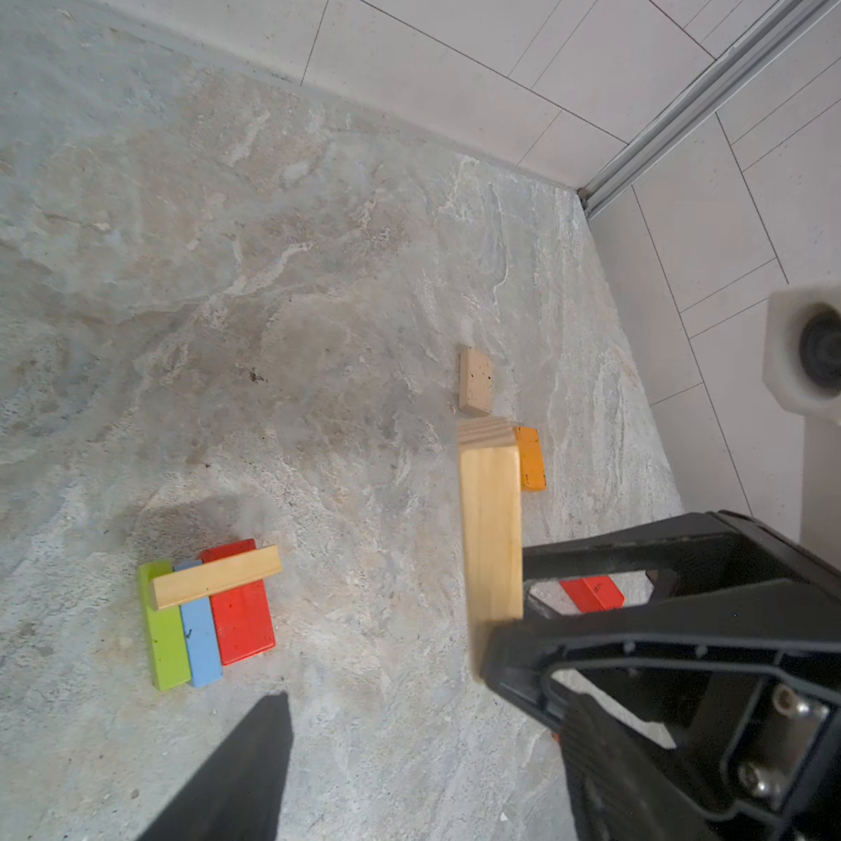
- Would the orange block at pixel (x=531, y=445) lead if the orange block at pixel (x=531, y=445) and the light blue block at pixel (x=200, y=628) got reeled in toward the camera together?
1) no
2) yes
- 1)
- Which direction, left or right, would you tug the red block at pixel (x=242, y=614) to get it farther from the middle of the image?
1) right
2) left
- 2)
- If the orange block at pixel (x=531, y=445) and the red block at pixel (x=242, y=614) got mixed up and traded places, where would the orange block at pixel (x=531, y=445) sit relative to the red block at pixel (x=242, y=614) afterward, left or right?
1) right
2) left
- 2)
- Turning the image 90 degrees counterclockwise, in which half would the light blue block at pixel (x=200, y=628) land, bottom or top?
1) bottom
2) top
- 1)
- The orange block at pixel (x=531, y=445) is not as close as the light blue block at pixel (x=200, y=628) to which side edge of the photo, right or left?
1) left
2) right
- 1)
